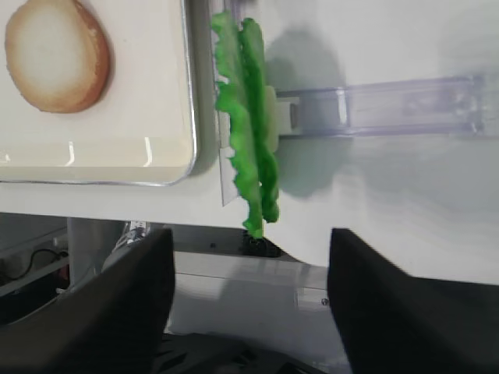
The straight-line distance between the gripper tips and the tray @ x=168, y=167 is 202 mm.
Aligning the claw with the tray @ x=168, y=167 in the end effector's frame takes 67 mm left and 40 mm down.
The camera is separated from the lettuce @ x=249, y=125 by 159 mm.
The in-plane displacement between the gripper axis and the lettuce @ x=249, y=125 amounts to 0 mm left and 29 mm up.
